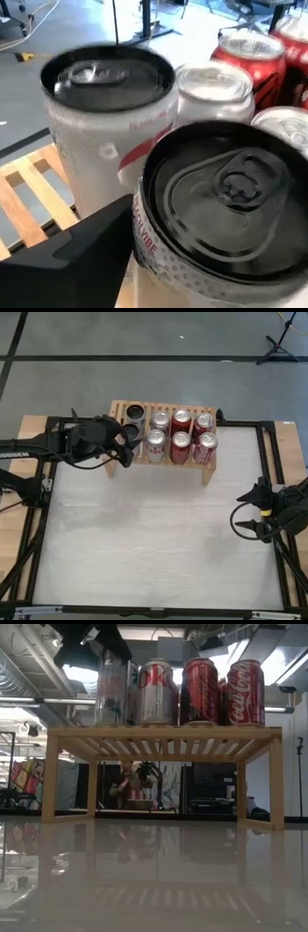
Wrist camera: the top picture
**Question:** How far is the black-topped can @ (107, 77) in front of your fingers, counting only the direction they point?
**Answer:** 16 mm

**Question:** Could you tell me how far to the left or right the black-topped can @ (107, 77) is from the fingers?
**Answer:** 41 mm left

